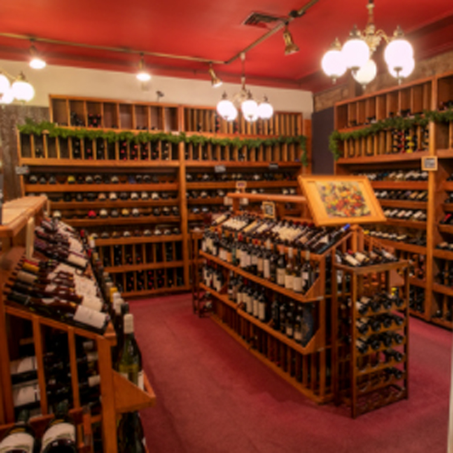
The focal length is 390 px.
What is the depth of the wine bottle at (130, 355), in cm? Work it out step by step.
Edges: (128, 312), (138, 387)
Physical size ≈ 35.8 cm
Size in pixels = sqrt((138 - 128)^2 + (387 - 312)^2) = 76 px
Depth = focal length * physical size / size in pixels = 390 * 35.8 / 76 = 183.7 cm
